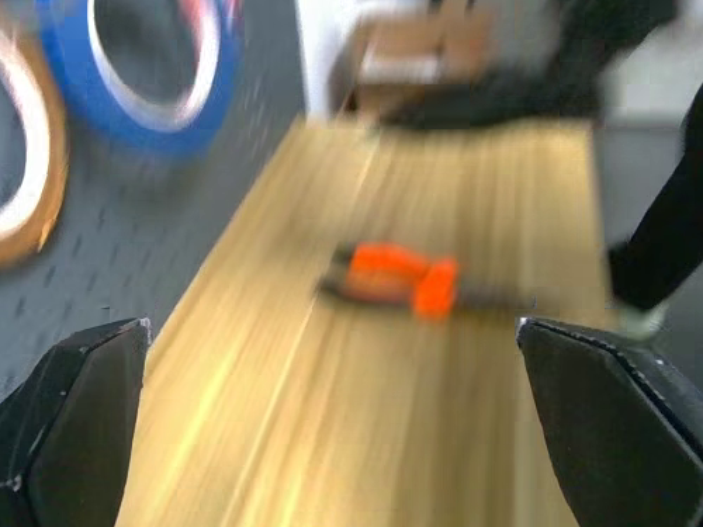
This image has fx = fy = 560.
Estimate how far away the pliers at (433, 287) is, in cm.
37.4
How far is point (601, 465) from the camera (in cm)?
8.0
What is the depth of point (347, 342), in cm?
34.9
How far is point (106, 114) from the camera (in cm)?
25.2
